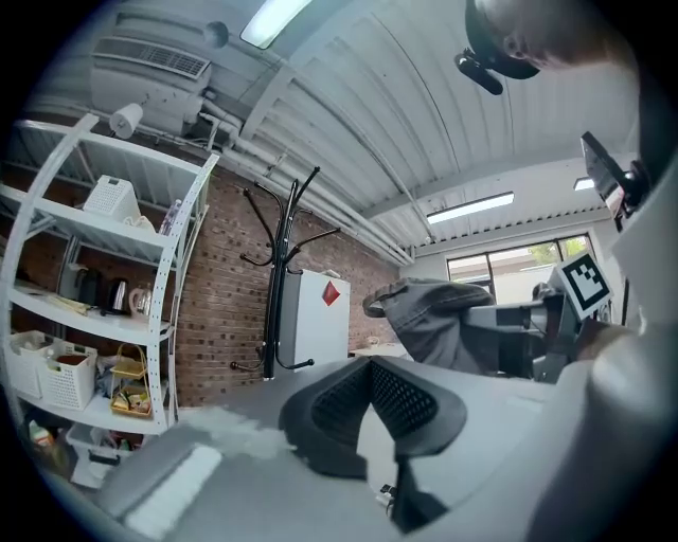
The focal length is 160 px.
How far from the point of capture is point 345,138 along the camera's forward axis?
1.32 meters

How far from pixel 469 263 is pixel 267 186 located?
3.96 metres

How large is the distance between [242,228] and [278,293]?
4.088ft

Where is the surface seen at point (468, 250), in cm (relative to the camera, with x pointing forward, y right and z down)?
(289.1, 270.4, -52.7)

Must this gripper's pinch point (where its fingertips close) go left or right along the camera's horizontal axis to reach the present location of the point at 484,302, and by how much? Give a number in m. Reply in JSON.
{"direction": "right", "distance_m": 0.185}

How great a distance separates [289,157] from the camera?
5.039 feet

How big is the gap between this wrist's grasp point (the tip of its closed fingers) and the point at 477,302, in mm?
185

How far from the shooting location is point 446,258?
10.652ft

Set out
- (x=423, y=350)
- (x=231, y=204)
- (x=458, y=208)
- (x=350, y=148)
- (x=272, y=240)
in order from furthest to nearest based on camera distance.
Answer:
(x=458, y=208)
(x=350, y=148)
(x=231, y=204)
(x=272, y=240)
(x=423, y=350)

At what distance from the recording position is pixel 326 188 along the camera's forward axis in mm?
2037

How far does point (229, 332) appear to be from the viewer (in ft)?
3.71

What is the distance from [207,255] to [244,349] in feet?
2.83

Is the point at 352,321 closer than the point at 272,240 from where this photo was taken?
No

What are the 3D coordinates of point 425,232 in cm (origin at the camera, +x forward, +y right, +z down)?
(290.9, 164.0, -84.5)

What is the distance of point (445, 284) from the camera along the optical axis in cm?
18.8

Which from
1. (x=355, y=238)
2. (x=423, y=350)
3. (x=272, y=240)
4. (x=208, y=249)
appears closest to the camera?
(x=423, y=350)

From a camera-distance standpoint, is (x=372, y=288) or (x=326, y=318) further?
(x=372, y=288)

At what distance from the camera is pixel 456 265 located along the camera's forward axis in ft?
10.40

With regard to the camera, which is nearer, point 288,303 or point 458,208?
point 288,303

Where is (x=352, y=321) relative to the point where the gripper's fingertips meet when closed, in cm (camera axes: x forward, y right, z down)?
(213.1, 13.2, 61.5)

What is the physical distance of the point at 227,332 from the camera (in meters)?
1.12

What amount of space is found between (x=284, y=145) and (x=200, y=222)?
116.5 centimetres

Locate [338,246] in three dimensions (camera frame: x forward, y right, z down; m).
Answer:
(2.299, -0.058, -0.419)

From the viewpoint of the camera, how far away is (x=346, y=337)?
128.1 cm

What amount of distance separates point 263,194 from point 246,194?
4.787 feet

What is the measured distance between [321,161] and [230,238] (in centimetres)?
129.8

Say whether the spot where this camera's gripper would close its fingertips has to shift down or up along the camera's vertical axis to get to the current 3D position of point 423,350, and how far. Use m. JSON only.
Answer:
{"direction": "down", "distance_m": 0.045}
